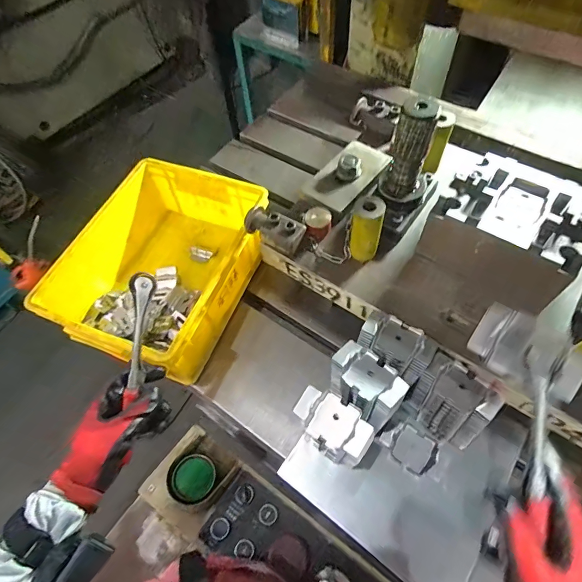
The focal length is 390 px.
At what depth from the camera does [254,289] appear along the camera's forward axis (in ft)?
2.333

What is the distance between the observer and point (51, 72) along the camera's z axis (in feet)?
7.359

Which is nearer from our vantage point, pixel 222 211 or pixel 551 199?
pixel 551 199

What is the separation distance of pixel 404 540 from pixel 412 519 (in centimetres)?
2.7

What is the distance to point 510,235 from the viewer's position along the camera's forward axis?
1.544 ft

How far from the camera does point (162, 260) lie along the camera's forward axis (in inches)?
30.54

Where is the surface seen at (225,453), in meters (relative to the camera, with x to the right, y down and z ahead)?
(-0.120, 0.297, 0.703)

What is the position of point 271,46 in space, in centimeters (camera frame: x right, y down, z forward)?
(-6.6, -83.9, 132.3)

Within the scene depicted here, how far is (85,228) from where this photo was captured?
645mm

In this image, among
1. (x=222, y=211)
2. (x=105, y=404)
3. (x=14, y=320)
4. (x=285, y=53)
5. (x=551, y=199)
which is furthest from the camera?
(x=14, y=320)

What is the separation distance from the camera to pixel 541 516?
296 millimetres

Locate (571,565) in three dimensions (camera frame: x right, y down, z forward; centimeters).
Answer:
(19.8, 19.4, 27.2)

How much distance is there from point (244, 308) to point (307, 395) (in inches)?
10.31

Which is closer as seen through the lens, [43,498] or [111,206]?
[43,498]

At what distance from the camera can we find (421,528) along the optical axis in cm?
49.4

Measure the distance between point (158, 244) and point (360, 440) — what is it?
555 millimetres

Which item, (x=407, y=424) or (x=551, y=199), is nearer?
(x=551, y=199)

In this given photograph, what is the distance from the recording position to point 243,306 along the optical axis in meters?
0.687

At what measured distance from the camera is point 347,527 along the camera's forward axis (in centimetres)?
51.7

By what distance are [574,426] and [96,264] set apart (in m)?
0.741

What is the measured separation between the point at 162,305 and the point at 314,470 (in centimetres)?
36.4

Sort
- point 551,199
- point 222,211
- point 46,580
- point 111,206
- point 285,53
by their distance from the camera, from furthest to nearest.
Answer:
point 285,53 > point 222,211 > point 111,206 > point 551,199 > point 46,580

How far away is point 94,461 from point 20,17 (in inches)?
91.20
